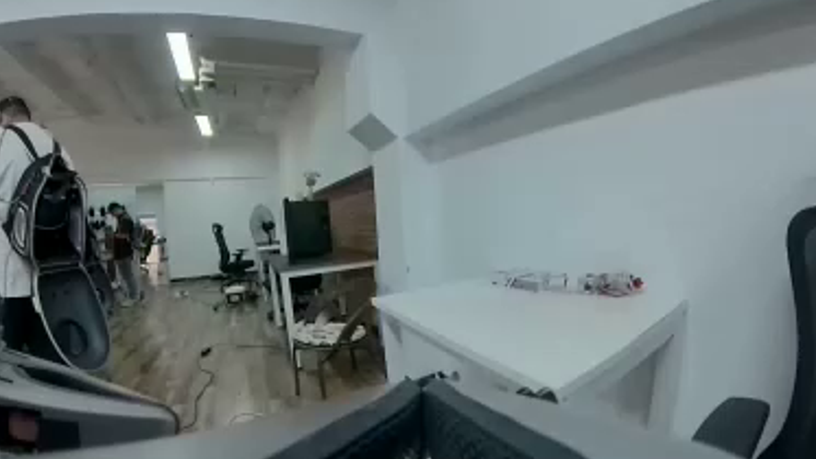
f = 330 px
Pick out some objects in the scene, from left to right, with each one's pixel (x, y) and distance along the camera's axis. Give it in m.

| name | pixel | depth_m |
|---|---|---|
| black mesh office chair | [230, 265] | 5.165 |
| white fan | [261, 221] | 5.322 |
| white table | [281, 265] | 2.402 |
| black monitor | [307, 224] | 2.735 |
| white table | [604, 352] | 0.551 |

